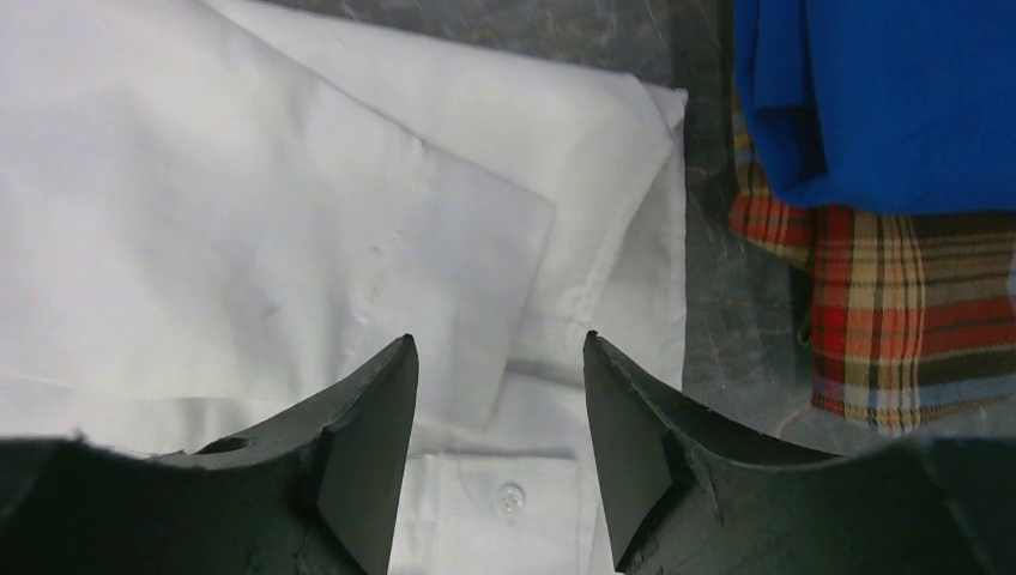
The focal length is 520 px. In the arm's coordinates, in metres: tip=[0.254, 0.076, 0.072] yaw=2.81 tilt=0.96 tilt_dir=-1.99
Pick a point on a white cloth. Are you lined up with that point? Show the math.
White cloth: pixel (252, 227)
Where the gripper would land if lowered vertically: (485, 342)
Error right in the image ≈ -0.086 m
Error up in the image ≈ 0.042 m
Image right, in the arm's axes = (cos(yaw), sin(yaw)) = (cos(2.81), sin(2.81)) = (-0.946, 0.326)
Image up, in the arm's axes = (-sin(yaw), cos(yaw)) = (-0.326, -0.946)
Move = error right * image right + error up * image up = -0.086 * (-0.946, 0.326) + 0.042 * (-0.326, -0.946) = (0.068, -0.068) m
Goal = tip + move = (0.254, 0.076) + (0.068, -0.068) = (0.322, 0.008) m
Distance to move = sqrt(0.068^2 + (-0.068)^2) = 0.096 m
Lined up (within 0.02 m)? 0.096 >= 0.02, so no
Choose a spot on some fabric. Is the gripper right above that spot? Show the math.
Fabric: pixel (876, 80)
Where the gripper would land if lowered vertically: (485, 342)
Error right in the image ≈ 0.103 m
Error up in the image ≈ 0.075 m
Image right, in the arm's axes = (cos(yaw), sin(yaw)) = (cos(2.81), sin(2.81)) = (-0.946, 0.326)
Image up, in the arm's axes = (-sin(yaw), cos(yaw)) = (-0.326, -0.946)
Move = error right * image right + error up * image up = 0.103 * (-0.946, 0.326) + 0.075 * (-0.326, -0.946) = (-0.122, -0.037) m
Goal = tip + move = (0.254, 0.076) + (-0.122, -0.037) = (0.132, 0.039) m
Distance to move = sqrt((-0.122)^2 + (-0.037)^2) = 0.127 m
Lined up (within 0.02 m)? 0.127 >= 0.02, so no
